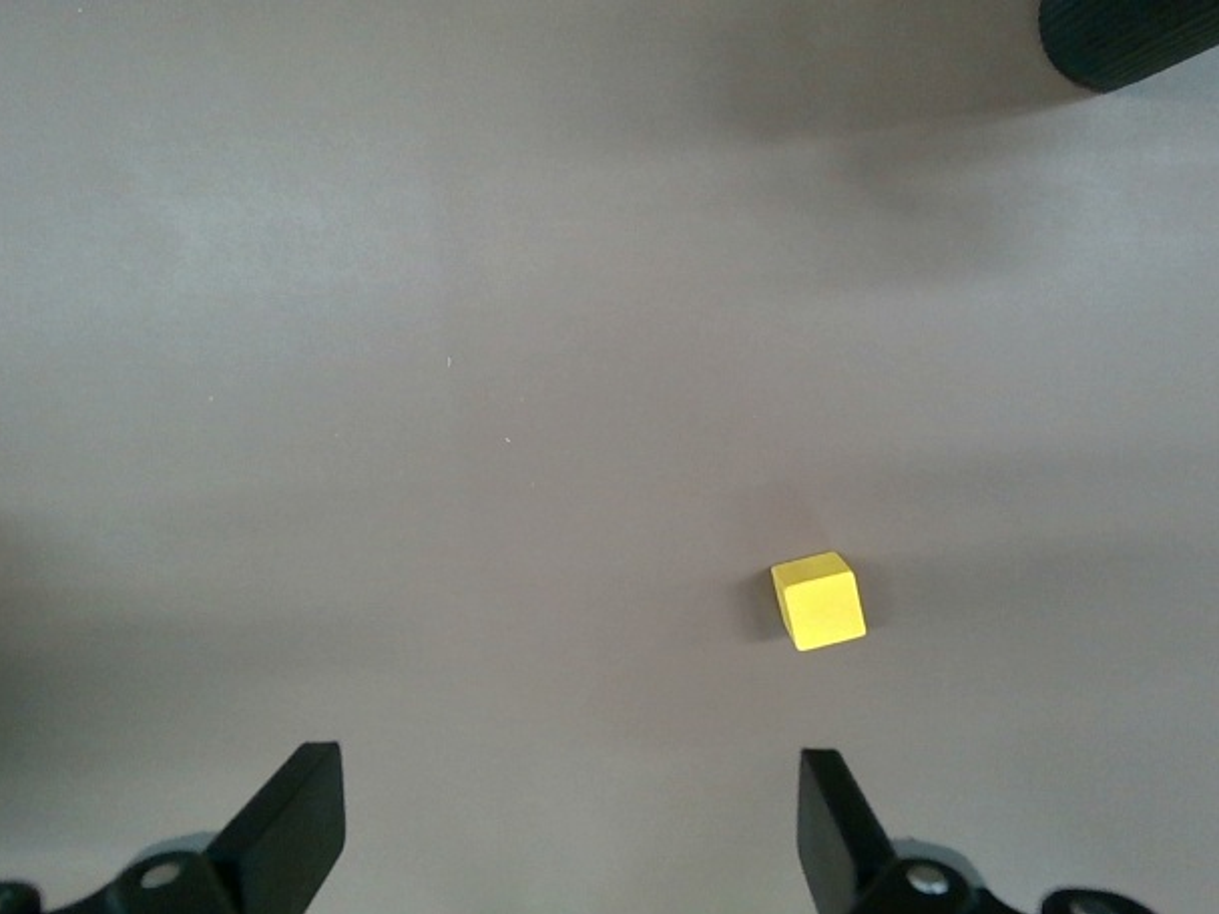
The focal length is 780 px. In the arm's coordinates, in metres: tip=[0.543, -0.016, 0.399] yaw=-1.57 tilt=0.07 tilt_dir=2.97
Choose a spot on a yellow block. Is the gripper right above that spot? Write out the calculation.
Yellow block: pixel (818, 597)
Where the gripper would land: (616, 463)
Gap right in the image ≈ 0.139 m
Gap up in the image ≈ -0.086 m
Image right, in the arm's axes = (cos(yaw), sin(yaw)) = (cos(-1.57), sin(-1.57)) = (0.001, -1.000)
Image up, in the arm's axes = (-sin(yaw), cos(yaw)) = (1.000, 0.001)
Move = gap right × image right + gap up × image up = 0.139 × (0.001, -1.000) + (-0.086) × (1.000, 0.001) = (-0.086, -0.139) m
Target = tip + move = (0.543, -0.016) + (-0.086, -0.139) = (0.457, -0.155) m
Length of the move = √((-0.086)² + (-0.139)²) = 0.163 m
Lined up (within 0.02 m)? 0.163 ≥ 0.02, so no
